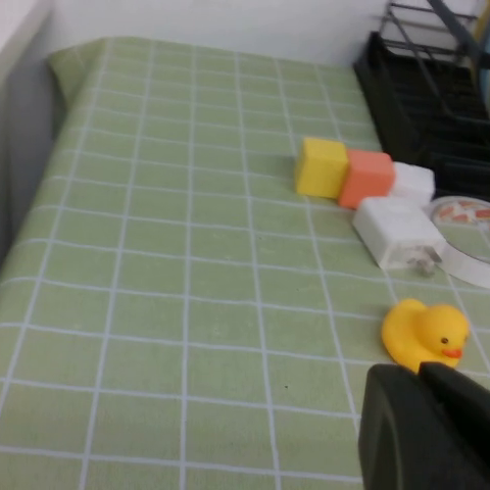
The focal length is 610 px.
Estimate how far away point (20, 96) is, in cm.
85.5
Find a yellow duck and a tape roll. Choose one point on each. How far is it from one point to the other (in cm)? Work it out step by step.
Yellow duck: pixel (420, 332), depth ≈ 37.8 cm
Tape roll: pixel (463, 265), depth ≈ 46.2 cm
Gap in the image plane ≈ 7.6 cm
Depth gap = 46.2 - 37.8 = 8.4 cm
Distance = √(gap in the image plane² + depth gap²) = √(7.6² + 8.4²) = 11.3 cm
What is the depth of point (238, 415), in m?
0.344
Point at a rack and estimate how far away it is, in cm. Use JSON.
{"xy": [434, 123], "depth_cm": 60.0}
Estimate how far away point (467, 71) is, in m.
0.742
